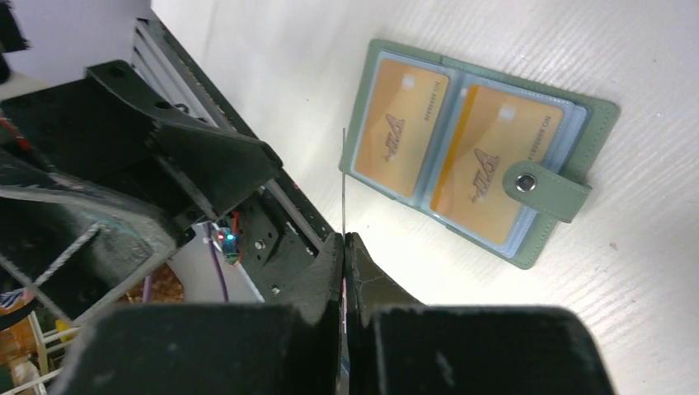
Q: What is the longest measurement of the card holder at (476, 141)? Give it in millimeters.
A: 164 millimeters
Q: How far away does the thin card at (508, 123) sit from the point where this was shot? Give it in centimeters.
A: 20.1 centimeters
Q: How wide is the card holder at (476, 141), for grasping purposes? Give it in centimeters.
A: 10.1 centimeters
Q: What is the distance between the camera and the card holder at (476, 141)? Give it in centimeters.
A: 21.5 centimeters
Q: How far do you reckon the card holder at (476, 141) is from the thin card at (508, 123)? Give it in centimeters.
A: 2.1 centimeters
